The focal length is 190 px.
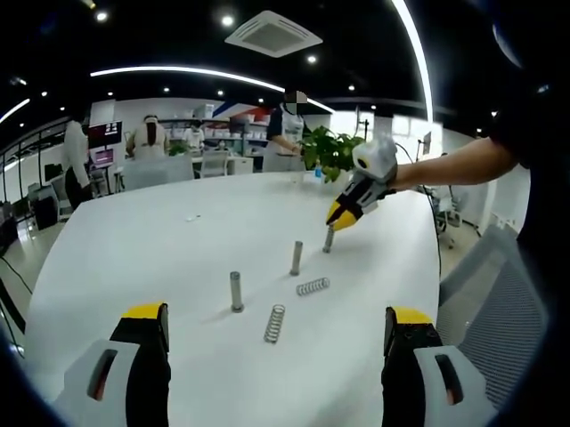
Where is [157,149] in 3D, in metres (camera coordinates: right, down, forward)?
(-1.405, -0.804, 1.666)

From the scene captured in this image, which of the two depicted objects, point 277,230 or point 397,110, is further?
point 397,110

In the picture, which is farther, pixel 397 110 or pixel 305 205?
pixel 397 110

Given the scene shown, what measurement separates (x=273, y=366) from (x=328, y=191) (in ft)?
2.815

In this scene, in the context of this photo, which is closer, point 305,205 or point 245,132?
point 305,205

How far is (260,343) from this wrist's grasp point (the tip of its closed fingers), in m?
0.098

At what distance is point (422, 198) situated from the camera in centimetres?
112.8

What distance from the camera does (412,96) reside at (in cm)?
294.9

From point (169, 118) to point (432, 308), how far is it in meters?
5.293

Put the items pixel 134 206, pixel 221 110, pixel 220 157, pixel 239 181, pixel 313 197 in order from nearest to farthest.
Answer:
pixel 134 206 < pixel 313 197 < pixel 239 181 < pixel 220 157 < pixel 221 110

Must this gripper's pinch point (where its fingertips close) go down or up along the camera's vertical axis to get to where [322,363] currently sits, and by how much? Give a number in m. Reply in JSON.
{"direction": "down", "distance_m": 0.089}

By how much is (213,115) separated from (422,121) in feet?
18.324

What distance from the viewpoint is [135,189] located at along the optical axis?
0.867m

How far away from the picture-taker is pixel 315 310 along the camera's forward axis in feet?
0.741

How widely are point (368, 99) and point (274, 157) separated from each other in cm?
414.7

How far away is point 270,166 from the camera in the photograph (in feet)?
5.409

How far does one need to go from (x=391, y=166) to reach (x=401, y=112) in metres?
5.327

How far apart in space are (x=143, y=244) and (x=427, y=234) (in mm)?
793

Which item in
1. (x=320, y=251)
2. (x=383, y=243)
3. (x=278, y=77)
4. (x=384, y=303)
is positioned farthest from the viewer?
(x=278, y=77)

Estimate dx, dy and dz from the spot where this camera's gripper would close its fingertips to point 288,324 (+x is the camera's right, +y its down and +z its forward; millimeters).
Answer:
(3, 66, 86)

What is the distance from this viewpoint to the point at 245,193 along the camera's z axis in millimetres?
776

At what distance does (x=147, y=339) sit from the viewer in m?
0.055

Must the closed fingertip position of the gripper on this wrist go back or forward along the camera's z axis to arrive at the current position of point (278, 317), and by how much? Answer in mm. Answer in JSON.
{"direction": "forward", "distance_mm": 90}

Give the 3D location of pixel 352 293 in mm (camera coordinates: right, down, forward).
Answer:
(106, 110, 257)

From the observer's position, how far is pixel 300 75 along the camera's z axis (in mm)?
3503

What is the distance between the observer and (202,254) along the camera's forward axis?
1.066 feet

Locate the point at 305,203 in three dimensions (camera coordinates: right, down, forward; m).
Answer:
(0.087, -0.064, 0.693)
